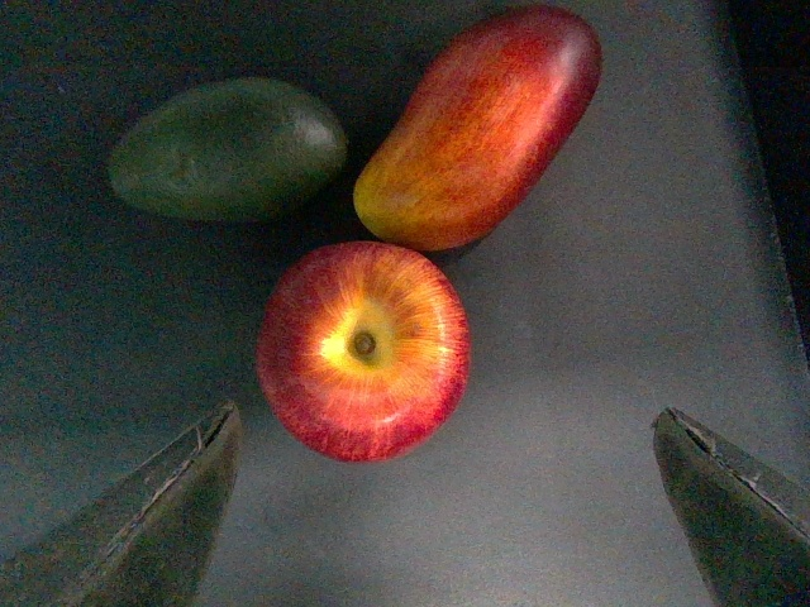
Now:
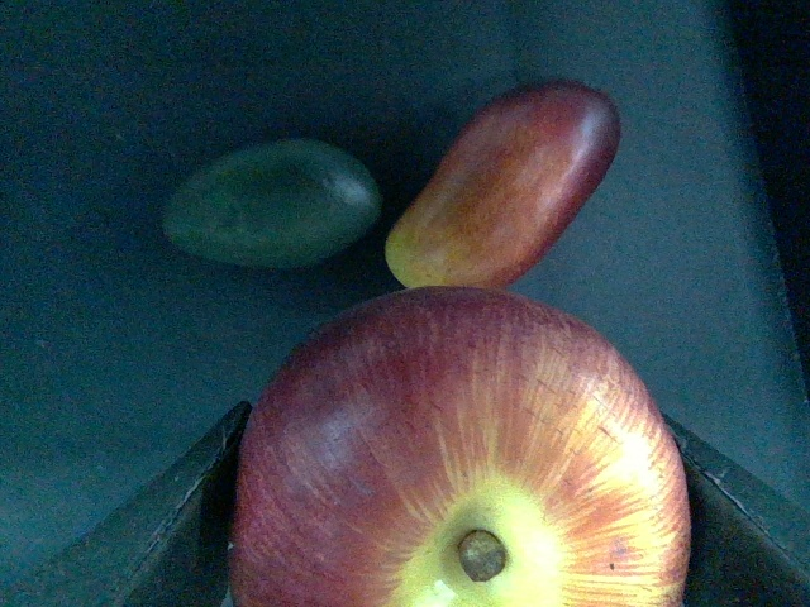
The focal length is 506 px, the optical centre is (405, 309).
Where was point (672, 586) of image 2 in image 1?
moved
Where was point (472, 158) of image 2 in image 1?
[443, 91]
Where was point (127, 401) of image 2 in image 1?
[78, 373]
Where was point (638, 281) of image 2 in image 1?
[623, 225]
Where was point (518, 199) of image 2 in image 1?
[494, 132]
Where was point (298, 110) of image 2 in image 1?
[253, 52]
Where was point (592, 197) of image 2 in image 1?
[573, 139]
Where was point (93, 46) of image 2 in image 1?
out of view
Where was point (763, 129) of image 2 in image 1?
[750, 61]
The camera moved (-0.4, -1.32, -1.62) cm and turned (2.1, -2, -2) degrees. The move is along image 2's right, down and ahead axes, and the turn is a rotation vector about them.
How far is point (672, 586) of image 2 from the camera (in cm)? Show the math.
Same point in image 1: it moved, so can't triangulate
Estimated depth ≈ 6.9 cm
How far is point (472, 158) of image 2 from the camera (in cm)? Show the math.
Same point in image 1: (443, 91)
Lens distortion: small
With the camera's turn undone = (443, 91) rotated by (-2.1, 2, 2) degrees = (467, 114)
Shift in y = 114 − 158 = -44 px
Pixels from centre = 114 − 309 = -195 px
Depth = (focal length × move down − pixels from centre × move ahead) / shift = (506 × (-1.32) − (-195) × (-1.62)) / (-44) = (-667.92 − 315.9) / (-44) = -983.82 / (-44) = 22.4 cm
